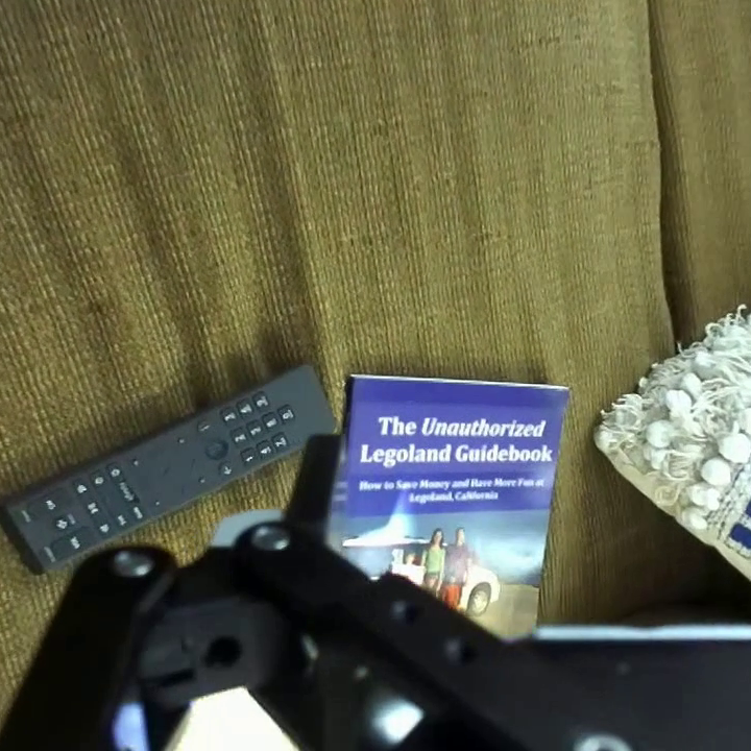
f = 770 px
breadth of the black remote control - 4.2 cm
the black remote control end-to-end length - 17.8 cm
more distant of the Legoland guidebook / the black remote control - the Legoland guidebook
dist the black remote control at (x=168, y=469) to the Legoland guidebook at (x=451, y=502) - 18.2 cm
